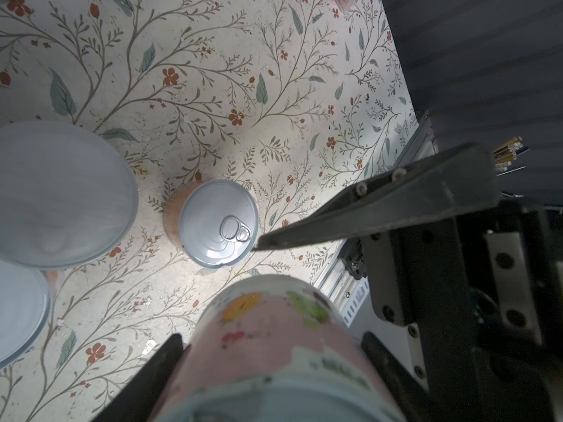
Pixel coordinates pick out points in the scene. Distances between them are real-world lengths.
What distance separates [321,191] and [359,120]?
142 millimetres

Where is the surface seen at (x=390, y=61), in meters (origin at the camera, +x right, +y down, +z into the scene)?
(0.202, -0.262, 0.455)

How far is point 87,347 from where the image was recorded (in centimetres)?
20.1

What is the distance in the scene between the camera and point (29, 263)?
11.8 cm

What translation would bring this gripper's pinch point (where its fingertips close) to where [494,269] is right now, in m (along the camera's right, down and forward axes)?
(0.089, -0.029, 0.003)

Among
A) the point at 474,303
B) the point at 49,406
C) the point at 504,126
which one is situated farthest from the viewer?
the point at 504,126

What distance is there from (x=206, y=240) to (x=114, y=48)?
0.578 ft

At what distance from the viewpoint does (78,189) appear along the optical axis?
126 mm

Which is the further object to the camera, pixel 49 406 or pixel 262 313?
pixel 49 406

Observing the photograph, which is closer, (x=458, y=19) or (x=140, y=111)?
(x=140, y=111)

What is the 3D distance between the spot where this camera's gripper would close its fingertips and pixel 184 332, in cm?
20.2

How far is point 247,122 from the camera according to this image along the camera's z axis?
284mm

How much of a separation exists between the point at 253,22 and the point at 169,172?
0.196 metres

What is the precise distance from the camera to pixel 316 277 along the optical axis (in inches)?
14.71

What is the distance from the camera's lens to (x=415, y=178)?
0.261 ft

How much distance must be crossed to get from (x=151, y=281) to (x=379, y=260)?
8.33 inches

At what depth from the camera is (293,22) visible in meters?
0.316

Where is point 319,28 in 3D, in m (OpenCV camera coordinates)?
(0.053, -0.244, 0.343)

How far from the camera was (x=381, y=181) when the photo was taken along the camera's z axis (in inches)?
4.55

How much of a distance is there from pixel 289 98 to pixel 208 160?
0.141 meters

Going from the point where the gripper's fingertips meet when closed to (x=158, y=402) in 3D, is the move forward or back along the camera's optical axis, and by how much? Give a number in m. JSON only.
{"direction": "back", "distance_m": 0.034}

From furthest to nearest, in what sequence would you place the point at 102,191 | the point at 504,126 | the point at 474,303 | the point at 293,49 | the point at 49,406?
1. the point at 504,126
2. the point at 293,49
3. the point at 49,406
4. the point at 102,191
5. the point at 474,303

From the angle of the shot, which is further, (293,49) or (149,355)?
(293,49)

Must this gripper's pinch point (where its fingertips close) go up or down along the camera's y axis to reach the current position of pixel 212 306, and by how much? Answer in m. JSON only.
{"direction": "up", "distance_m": 0.017}

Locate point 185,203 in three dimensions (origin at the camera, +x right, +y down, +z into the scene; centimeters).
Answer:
(-7.7, -0.6, 18.6)

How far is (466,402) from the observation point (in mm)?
104

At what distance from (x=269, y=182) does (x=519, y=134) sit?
0.534 m
